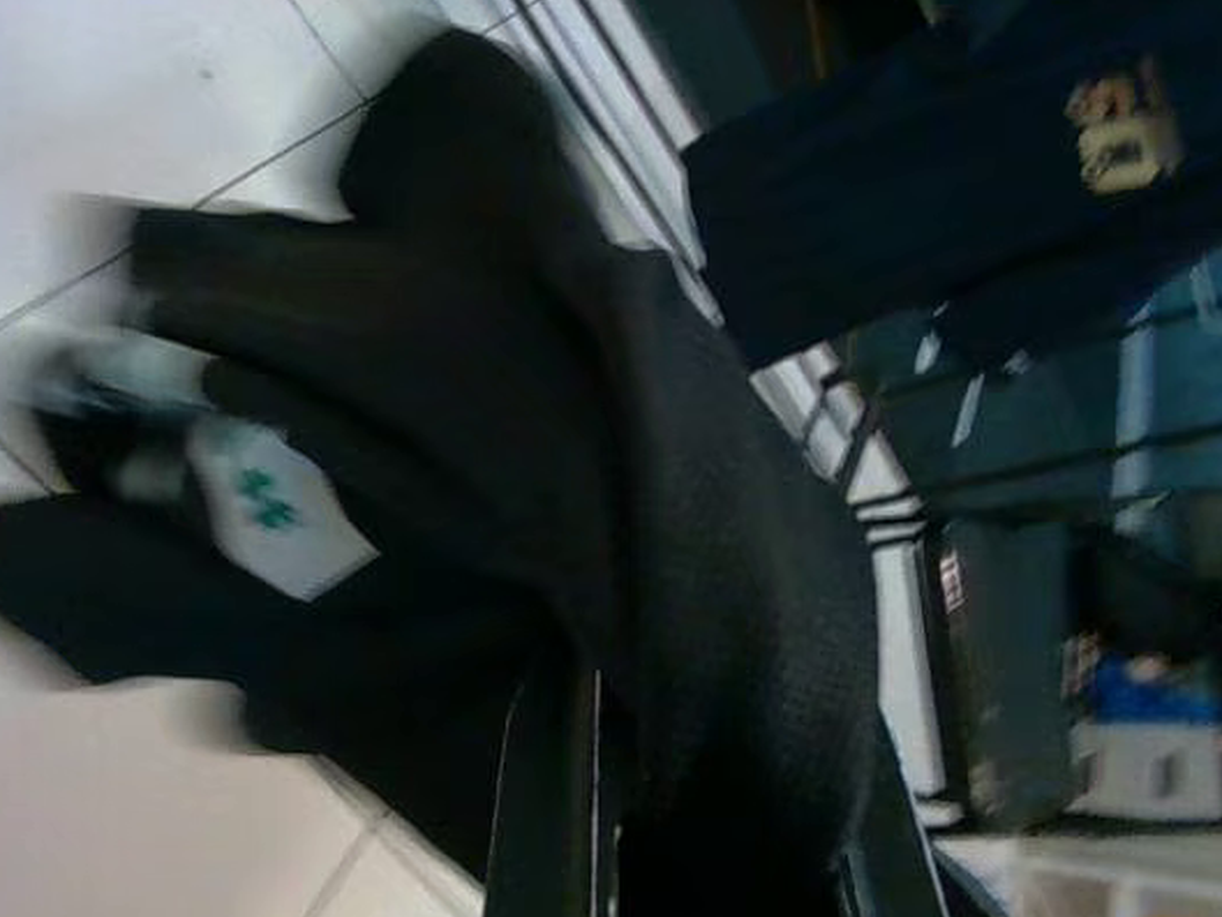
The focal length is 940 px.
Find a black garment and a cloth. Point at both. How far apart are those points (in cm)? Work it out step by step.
Black garment: at (1006, 174), depth: about 97.7 cm
Cloth: at (594, 502), depth: about 7.9 cm
Difference across the image: about 49.0 cm
Depth difference = 97.7 - 7.9 = 89.8 cm
Straight-line distance = sqrt(difference across the image^2 + depth difference^2) = sqrt(49.0^2 + 89.8^2) = 102.3 cm
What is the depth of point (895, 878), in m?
0.07
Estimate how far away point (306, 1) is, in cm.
96.1
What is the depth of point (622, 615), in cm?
7.1
